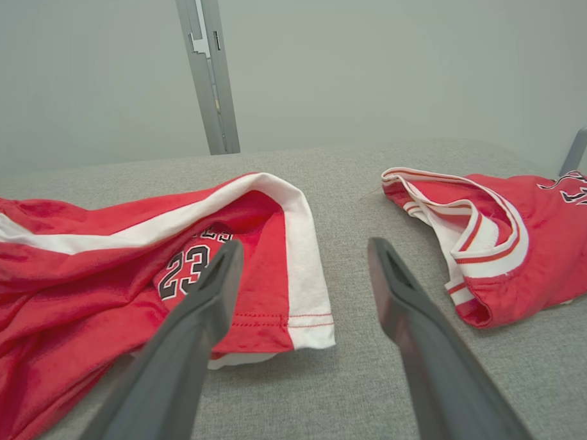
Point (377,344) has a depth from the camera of 191 millimeters.
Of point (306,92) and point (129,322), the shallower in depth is point (129,322).
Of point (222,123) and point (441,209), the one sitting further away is point (222,123).
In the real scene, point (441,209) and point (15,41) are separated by 822 millimeters, point to point.
